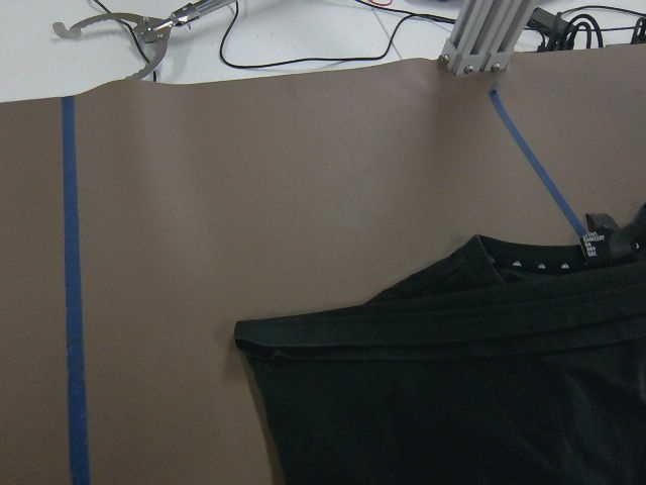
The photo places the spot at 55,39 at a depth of 60.6 cm.
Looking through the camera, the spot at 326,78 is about 46.5 cm away.
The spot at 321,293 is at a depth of 33.9 cm.
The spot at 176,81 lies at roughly 59.1 cm from the camera.
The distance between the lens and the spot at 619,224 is 40.6 cm.
